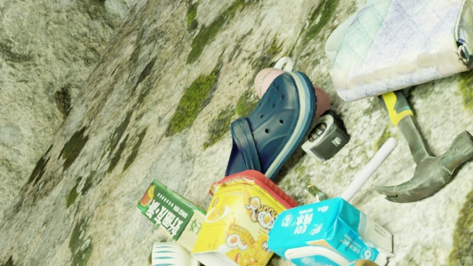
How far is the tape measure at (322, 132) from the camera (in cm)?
103.7
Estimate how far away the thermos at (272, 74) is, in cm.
117.0
